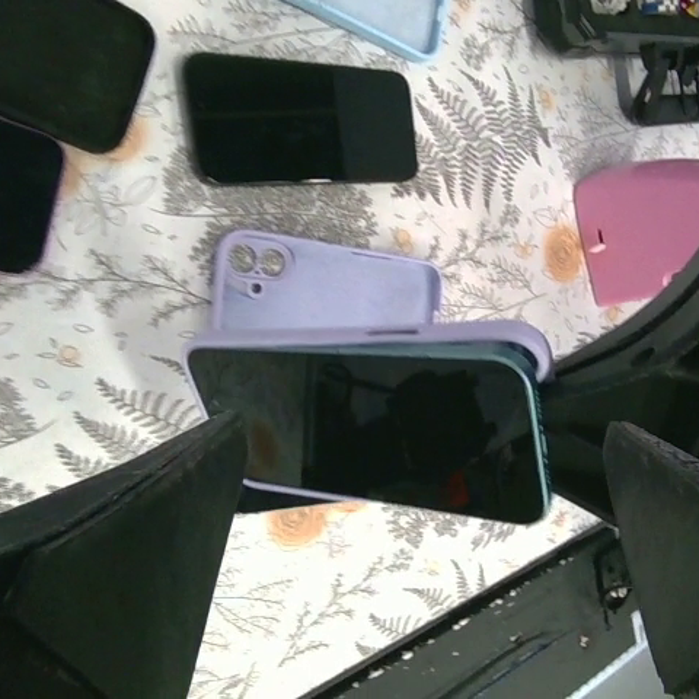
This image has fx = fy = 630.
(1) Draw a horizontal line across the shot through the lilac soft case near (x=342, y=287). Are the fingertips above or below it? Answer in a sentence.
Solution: In the shot, the fingertips are below the lilac soft case near (x=342, y=287).
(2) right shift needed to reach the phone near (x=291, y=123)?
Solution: No
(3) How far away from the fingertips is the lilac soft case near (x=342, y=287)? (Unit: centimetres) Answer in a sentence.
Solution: From the end effector fingertips to the lilac soft case near (x=342, y=287) it is 26.0 cm.
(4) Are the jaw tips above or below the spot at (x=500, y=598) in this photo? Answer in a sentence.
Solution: The jaw tips appear above the spot at (x=500, y=598) in the photo.
